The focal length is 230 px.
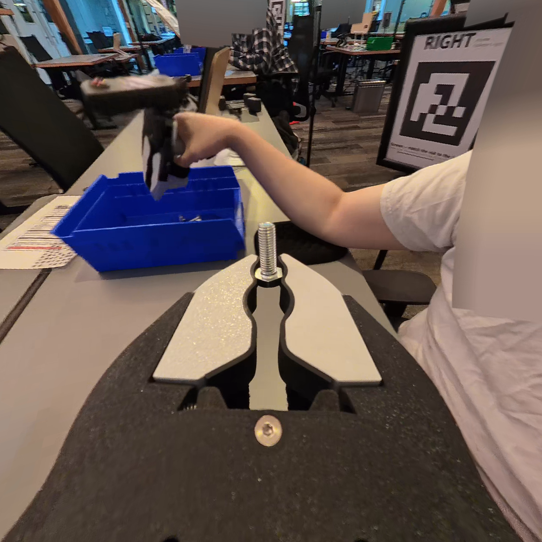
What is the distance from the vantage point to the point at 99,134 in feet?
10.573

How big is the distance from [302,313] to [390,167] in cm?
77.8

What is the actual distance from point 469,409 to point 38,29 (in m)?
8.634

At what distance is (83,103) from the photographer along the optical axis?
3.340m

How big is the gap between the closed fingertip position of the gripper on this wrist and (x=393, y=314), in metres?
0.531

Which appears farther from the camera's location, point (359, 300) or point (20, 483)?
point (359, 300)

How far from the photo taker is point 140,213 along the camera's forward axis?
1.797 ft

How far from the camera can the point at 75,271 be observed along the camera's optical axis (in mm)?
433

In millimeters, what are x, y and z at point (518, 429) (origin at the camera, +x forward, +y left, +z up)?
(222, -242, -154)

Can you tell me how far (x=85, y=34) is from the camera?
4.593m

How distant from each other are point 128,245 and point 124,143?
36.00 inches

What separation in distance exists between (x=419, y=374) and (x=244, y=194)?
2.051ft

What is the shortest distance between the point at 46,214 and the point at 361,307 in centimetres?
78.2

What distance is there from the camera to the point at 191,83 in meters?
1.414

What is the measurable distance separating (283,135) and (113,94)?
1.452 m

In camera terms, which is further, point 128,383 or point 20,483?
point 20,483

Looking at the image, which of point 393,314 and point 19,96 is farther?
point 19,96

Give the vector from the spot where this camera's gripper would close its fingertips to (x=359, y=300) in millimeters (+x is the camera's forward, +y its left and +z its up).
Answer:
(230, -147, -56)

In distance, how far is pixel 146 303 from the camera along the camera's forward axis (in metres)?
0.379

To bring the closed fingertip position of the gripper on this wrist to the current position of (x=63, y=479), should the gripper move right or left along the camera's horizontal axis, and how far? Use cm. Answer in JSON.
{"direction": "left", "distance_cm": 4.0}

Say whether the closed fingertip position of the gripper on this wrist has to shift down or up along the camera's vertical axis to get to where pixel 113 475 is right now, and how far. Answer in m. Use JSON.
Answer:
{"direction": "down", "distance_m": 0.046}

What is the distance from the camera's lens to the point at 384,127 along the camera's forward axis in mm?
650

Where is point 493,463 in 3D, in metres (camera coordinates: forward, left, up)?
(0.237, -0.232, -0.201)

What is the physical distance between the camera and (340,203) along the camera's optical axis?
41.1 centimetres

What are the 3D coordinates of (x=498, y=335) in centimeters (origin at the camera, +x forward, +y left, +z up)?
(23.6, -23.6, -6.7)

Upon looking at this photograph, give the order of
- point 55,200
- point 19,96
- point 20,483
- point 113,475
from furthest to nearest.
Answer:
point 19,96, point 55,200, point 20,483, point 113,475

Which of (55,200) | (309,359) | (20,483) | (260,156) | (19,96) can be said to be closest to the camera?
(309,359)
